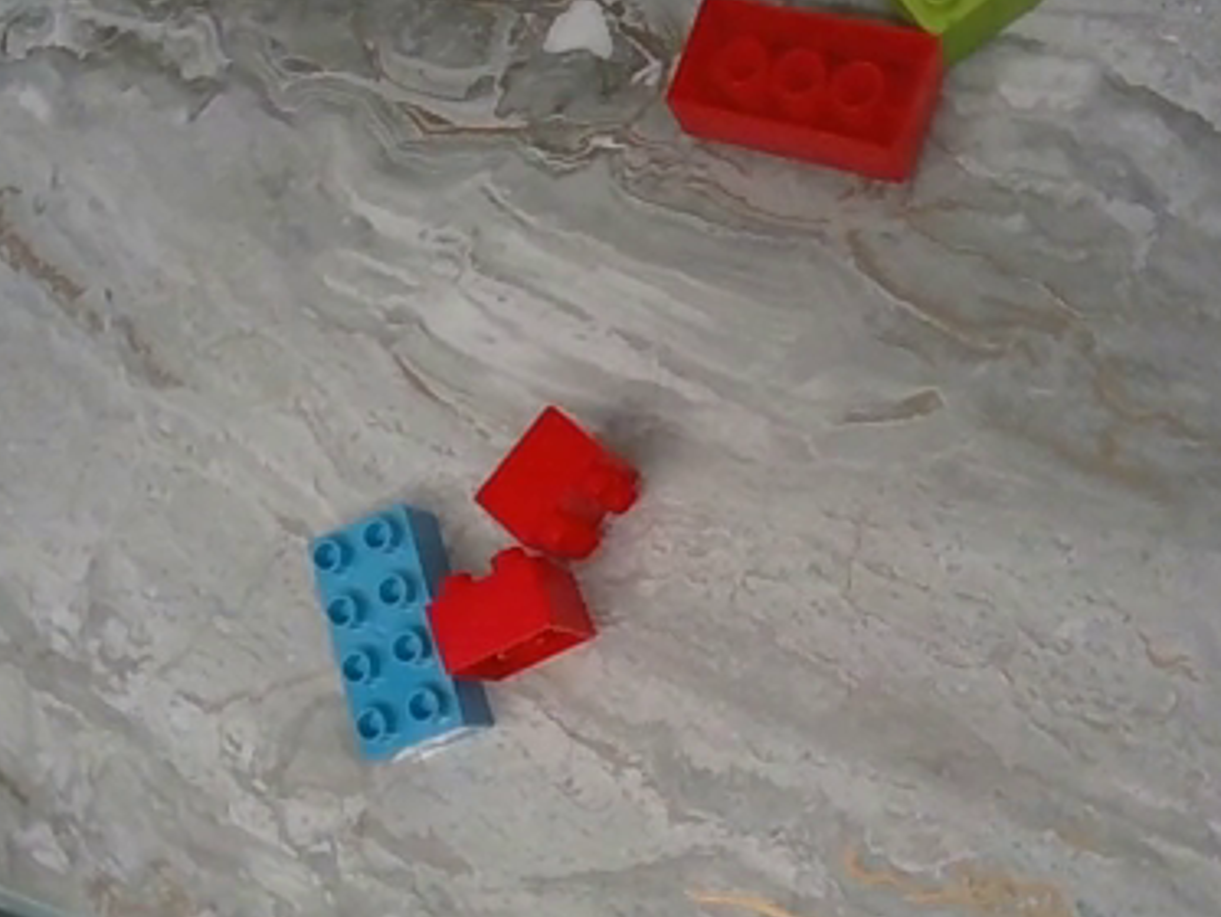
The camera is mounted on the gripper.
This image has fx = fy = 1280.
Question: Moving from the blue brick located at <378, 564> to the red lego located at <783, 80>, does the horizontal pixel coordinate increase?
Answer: Yes.

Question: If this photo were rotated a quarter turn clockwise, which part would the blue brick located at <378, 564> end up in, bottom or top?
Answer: Top.

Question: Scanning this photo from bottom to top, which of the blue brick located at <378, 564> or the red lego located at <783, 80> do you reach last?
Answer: The red lego.

